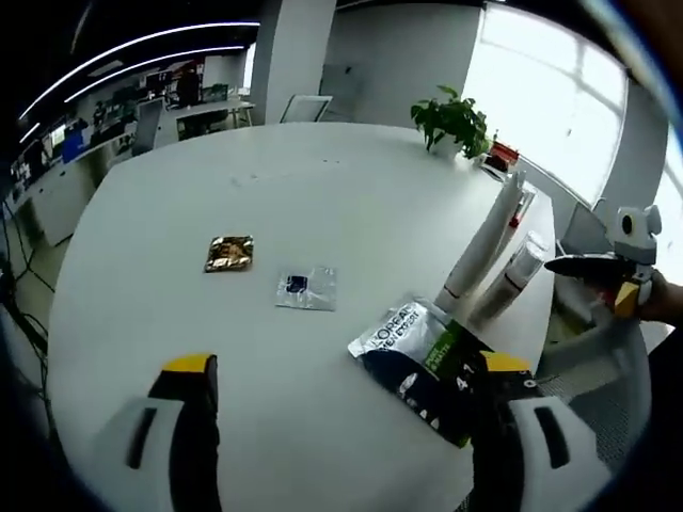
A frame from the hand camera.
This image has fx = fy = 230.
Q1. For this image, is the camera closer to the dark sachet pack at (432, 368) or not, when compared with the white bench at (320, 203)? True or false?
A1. True.

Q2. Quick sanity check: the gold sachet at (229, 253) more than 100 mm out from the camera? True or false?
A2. True.

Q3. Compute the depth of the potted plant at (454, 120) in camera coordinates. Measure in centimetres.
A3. 72.1 cm.

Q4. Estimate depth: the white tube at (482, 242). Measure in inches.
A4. 7.2 in.

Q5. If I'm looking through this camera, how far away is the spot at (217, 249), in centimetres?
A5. 26.9 cm.

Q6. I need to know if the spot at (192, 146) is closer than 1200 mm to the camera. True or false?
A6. True.

